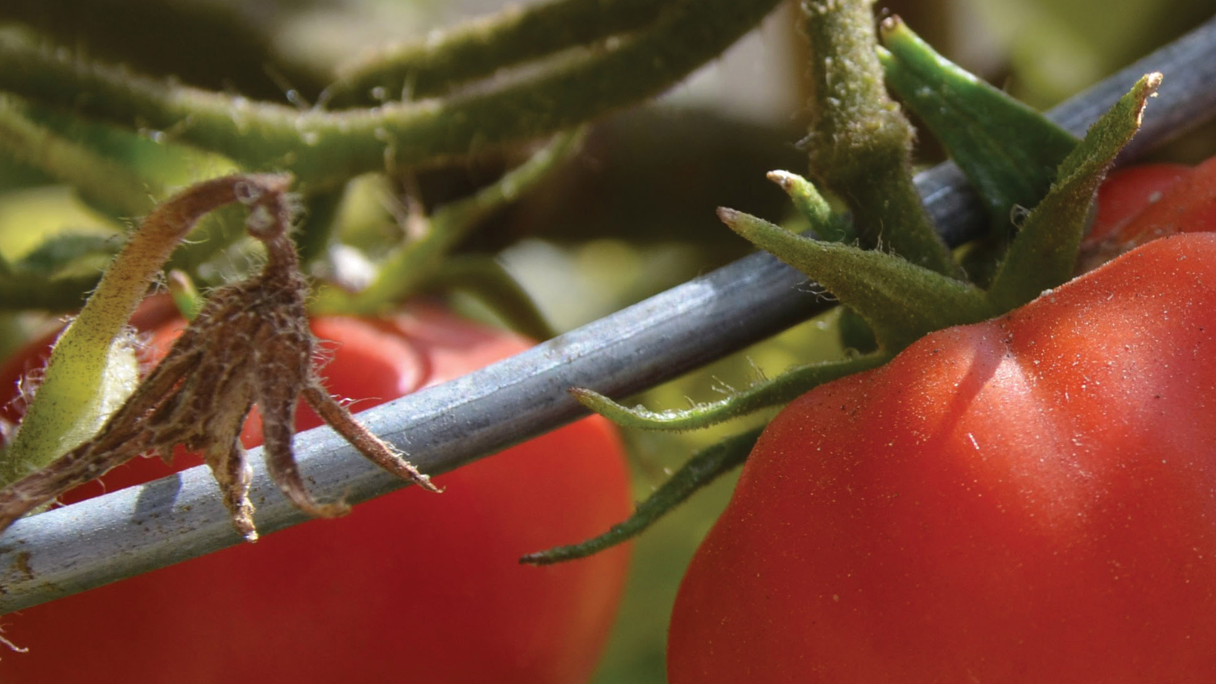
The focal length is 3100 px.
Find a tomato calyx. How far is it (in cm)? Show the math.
Pixel: (899, 287)
Edges: (530, 560), (1153, 75)
Apparent span = √((1153 − 530)² + (560 − 75)²) = 790 px
Actual span ≈ 5.7 cm
Depth = focal length × actual span ÷ apparent span = 3100 × 5.7 ÷ 790 = 22.4 cm
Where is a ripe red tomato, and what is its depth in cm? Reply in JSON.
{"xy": [1145, 586], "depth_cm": 21.4}
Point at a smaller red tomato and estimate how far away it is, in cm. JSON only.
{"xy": [324, 631], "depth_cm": 25.3}
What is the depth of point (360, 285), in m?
0.275
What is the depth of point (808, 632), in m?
0.221
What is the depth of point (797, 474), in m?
0.223
